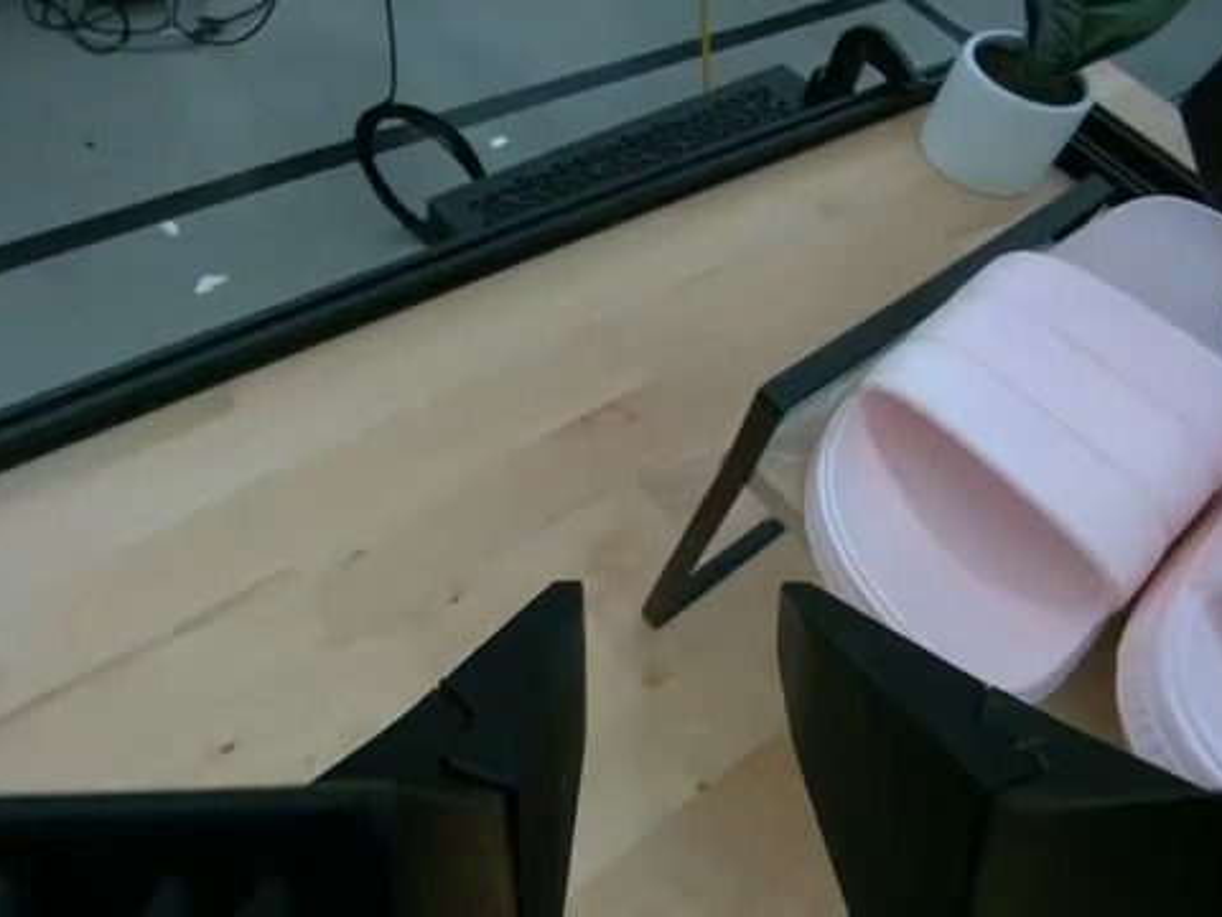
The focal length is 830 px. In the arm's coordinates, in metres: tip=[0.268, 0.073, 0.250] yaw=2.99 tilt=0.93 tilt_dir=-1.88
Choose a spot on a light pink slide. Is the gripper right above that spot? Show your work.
Light pink slide: at (1039, 436)
Going straight down, the gripper lands at: (502, 860)
Offset right in the picture ≈ 0.124 m
Offset up in the picture ≈ 0.084 m
Picture right, in the arm's axes = (cos(yaw), sin(yaw)) = (cos(2.99), sin(2.99)) = (-0.989, 0.151)
Picture up, in the arm's axes = (-sin(yaw), cos(yaw)) = (-0.151, -0.989)
Move = offset right × picture right + offset up × picture up = 0.124 × (-0.989, 0.151) + 0.084 × (-0.151, -0.989) = (-0.135, -0.064) m
Goal = tip + move = (0.268, 0.073) + (-0.135, -0.064) = (0.133, 0.009) m
Length of the move = √((-0.135)² + (-0.064)²) = 0.149 m
Lined up (within 0.02 m)? 0.149 ≥ 0.02, so no
